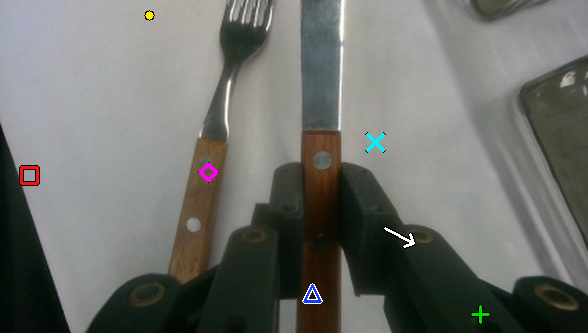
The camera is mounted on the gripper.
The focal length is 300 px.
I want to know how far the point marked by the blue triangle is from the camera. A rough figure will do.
About 3 inches.
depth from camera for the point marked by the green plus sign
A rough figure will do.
About 2 inches.
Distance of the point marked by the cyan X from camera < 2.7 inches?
Nope.
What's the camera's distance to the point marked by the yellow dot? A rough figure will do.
About 6 inches.
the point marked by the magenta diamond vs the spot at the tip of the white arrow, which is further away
The point marked by the magenta diamond.
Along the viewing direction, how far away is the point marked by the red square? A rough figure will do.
About 6 inches.
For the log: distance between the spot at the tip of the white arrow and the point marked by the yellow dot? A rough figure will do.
About 6 inches.
